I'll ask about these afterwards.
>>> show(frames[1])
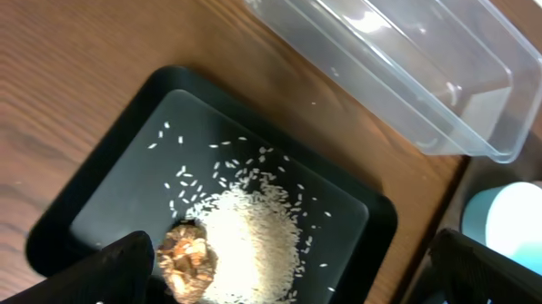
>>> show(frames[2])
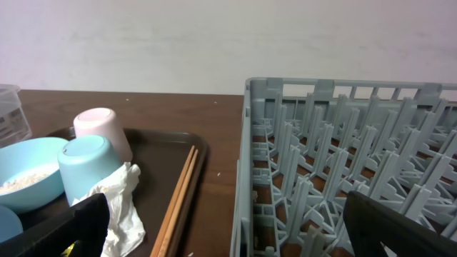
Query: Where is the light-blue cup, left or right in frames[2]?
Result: left
